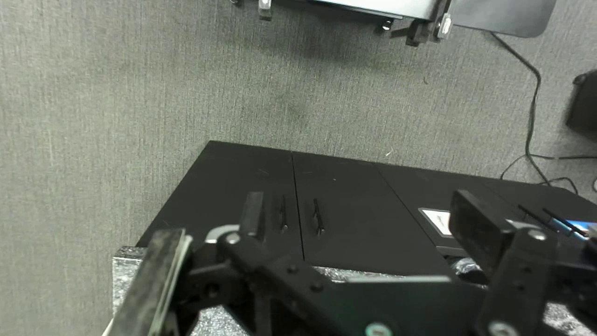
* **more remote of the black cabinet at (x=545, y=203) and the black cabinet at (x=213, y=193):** The black cabinet at (x=545, y=203)
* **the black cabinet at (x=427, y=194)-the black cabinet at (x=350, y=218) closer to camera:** The black cabinet at (x=350, y=218)
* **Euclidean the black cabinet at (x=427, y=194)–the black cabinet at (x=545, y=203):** 0.473m
